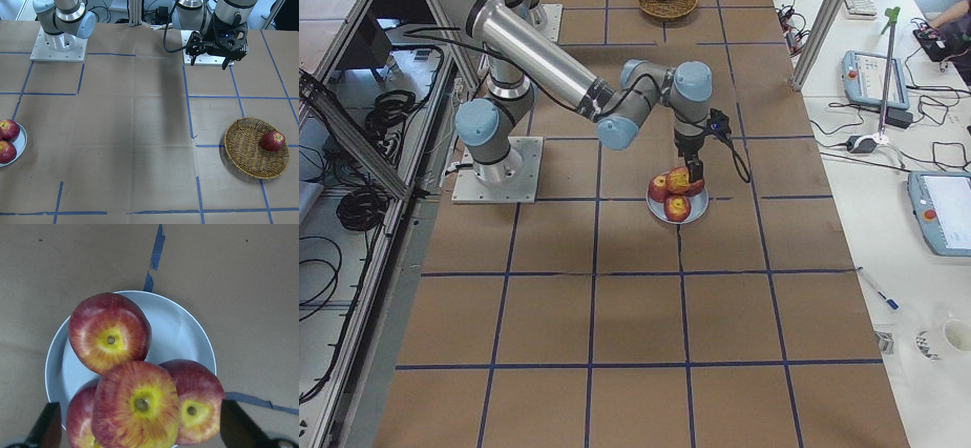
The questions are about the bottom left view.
Q1. What's the left-right separation from the fingertips to the plate at pixel (181, 329), in centimetres? A rough figure will do.
A1. right 5 cm

Q2. Report the distance the plate at pixel (181, 329) lies ahead of the fingertips along the gripper's heading. Give it in centimetres. A rough figure will do.
A2. 13 cm

Q3. How much up or down, in gripper terms, separates the jaws' aim from the plate at pixel (181, 329), in centimetres? A rough figure will do.
A3. up 3 cm

